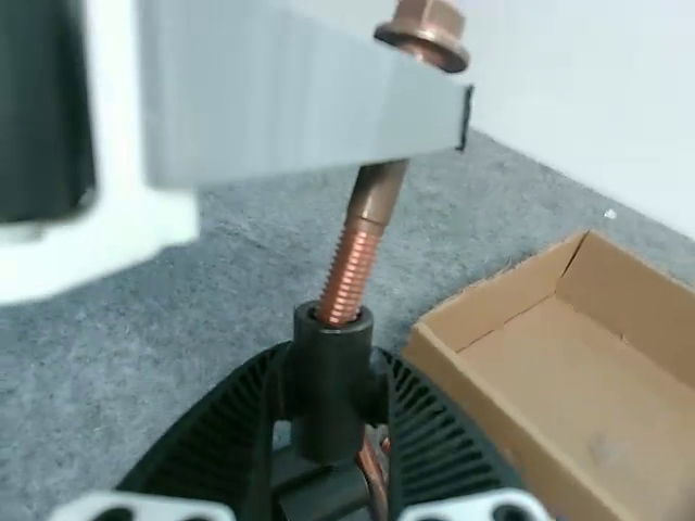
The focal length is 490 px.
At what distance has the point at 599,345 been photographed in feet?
0.956

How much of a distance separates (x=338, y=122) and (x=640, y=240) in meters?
0.392

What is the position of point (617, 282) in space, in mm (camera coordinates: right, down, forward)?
(151, 13, 290)

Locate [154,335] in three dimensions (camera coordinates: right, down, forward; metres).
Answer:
(-0.105, 0.038, 0.250)

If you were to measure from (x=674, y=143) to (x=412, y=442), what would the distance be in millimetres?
409

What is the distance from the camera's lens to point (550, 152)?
471 millimetres

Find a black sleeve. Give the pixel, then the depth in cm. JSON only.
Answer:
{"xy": [330, 373], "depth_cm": 11.2}

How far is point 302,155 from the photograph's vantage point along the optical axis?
2.72 inches

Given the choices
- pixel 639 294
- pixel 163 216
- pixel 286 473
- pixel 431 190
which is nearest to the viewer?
pixel 163 216

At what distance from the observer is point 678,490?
225 mm

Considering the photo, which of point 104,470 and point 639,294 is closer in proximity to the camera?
point 104,470

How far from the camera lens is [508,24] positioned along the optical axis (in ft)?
1.505

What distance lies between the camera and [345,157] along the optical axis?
0.254 feet

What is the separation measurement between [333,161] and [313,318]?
0.159 ft

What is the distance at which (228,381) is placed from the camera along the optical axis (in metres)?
0.106

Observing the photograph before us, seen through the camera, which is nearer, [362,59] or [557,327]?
[362,59]

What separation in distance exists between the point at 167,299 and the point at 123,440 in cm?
8.5

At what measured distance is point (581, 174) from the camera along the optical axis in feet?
1.499
